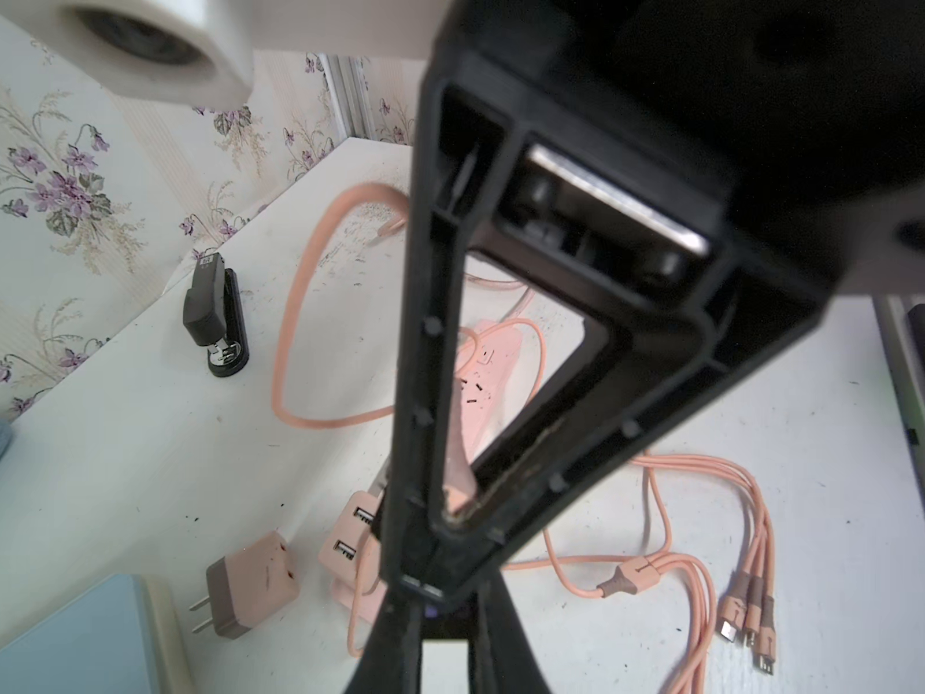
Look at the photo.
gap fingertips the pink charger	0.211 m
